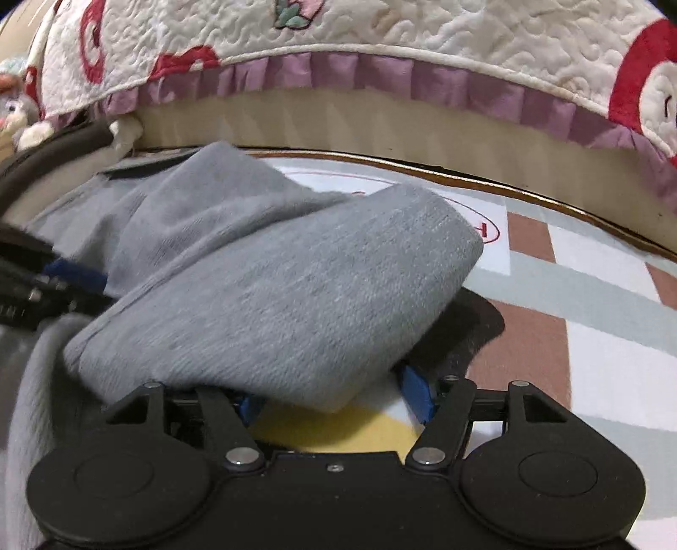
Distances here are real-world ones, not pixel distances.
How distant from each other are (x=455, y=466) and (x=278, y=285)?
0.076 m

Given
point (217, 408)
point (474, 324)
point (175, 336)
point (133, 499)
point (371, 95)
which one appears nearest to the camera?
point (133, 499)

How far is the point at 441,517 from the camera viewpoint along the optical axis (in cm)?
3.9

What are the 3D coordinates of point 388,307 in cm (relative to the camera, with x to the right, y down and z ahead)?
(1.8, 0.5, 10.5)

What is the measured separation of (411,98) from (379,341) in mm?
287

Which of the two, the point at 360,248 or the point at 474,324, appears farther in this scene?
the point at 474,324

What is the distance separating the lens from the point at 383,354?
0.347ft

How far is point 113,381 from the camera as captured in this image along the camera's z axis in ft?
0.304

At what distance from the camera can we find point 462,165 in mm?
314

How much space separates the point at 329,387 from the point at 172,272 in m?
0.088

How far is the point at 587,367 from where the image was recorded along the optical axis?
14.5 centimetres

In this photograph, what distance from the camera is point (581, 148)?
22.4 cm

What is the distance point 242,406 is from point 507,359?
144 millimetres

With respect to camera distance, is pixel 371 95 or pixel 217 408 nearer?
pixel 217 408

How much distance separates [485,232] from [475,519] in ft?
0.813

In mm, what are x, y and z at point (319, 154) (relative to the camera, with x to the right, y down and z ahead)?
(-19, -172, 365)

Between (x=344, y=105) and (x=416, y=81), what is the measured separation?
94mm

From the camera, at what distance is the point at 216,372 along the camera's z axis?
86 mm

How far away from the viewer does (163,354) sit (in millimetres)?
93

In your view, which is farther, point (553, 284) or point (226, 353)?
point (553, 284)

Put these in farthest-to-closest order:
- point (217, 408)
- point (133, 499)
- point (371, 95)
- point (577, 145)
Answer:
point (371, 95)
point (577, 145)
point (217, 408)
point (133, 499)

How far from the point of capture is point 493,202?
279 millimetres

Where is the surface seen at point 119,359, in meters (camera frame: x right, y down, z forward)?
(-0.081, 0.025, 0.095)
